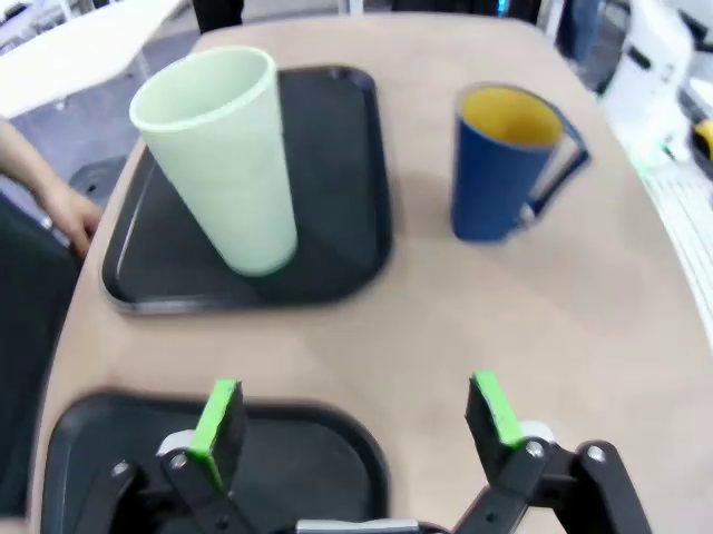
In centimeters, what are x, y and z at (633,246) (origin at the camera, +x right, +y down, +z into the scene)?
(26.6, -2.7, 32.3)

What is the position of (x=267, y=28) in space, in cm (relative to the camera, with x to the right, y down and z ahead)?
(-15.3, -43.0, 60.3)

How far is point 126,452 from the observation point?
0.808ft

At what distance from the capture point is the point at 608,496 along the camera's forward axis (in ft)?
0.225

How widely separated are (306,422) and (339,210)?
0.601ft

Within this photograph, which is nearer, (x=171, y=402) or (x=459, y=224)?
(x=171, y=402)

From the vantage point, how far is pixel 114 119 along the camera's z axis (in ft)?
6.845

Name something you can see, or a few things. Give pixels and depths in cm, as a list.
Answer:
- tumbler (222, 155): 20.5 cm

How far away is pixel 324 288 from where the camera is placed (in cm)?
31.2

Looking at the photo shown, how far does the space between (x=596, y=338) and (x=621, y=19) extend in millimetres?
3817

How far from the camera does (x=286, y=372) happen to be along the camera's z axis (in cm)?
28.1

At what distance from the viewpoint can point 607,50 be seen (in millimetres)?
2292

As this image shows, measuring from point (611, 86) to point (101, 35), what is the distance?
1.151 metres

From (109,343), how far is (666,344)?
0.478 m

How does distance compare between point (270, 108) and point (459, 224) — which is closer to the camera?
point (270, 108)

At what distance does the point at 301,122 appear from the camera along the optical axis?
0.426 metres

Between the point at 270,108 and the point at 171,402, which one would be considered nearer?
the point at 270,108

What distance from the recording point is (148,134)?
0.187 m
